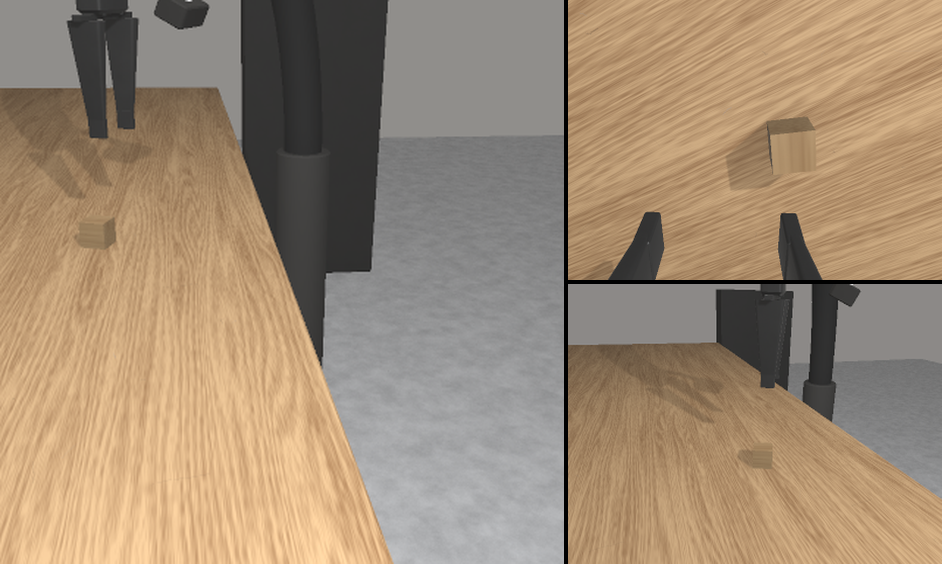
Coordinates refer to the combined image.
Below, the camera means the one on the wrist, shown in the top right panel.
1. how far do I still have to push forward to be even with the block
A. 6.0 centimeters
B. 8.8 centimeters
B
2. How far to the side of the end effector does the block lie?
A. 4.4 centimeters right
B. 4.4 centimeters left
A
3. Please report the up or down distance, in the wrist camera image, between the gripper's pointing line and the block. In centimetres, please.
0.4 centimeters up
